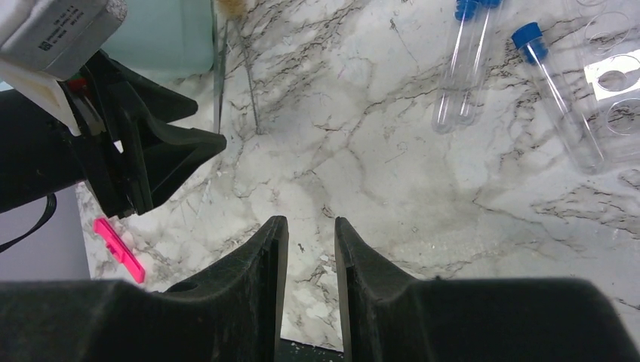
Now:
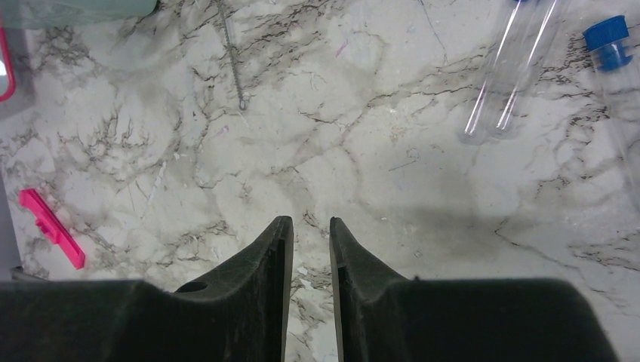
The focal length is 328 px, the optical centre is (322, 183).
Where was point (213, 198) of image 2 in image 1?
[249, 205]
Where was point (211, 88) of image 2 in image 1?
[245, 115]
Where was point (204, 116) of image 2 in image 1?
[239, 138]
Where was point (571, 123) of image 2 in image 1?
[517, 106]
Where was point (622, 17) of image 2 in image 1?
[535, 23]
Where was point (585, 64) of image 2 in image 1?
[519, 60]
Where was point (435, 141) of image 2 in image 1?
[418, 134]
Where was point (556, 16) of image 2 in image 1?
[492, 28]
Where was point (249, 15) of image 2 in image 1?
[271, 55]
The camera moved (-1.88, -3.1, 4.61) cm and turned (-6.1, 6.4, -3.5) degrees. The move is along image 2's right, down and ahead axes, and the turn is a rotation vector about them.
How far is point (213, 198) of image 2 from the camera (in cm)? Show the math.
Same point in image 1: (249, 205)
Lens distortion: small
Without the rotation = (249, 205) rotated by (6.1, -6.4, 3.5) degrees = (209, 164)
Parallax in y = 164 - 198 = -34 px
Pixels from centre = 164 - 183 = -19 px
Depth = (focal length × move down - pixels from centre × move ahead) / parallax = (328 × (-3.1) - (-19) × 4.61) / (-34) = (-1016.8 - (-87.59)) / (-34) = -929.21 / (-34) = 27.3 cm
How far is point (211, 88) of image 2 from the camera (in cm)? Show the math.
Same point in image 1: (245, 115)
Lens distortion: small
Without the rotation = (245, 115) rotated by (6.1, -6.4, 3.5) degrees = (208, 69)
Parallax in y = 69 - 88 = -19 px
Pixels from centre = 69 - 183 = -114 px
Depth = (focal length × move down - pixels from centre × move ahead) / parallax = (328 × (-3.1) - (-114) × 4.61) / (-19) = (-1016.8 - (-525.54)) / (-19) = -491.26 / (-19) = 25.9 cm
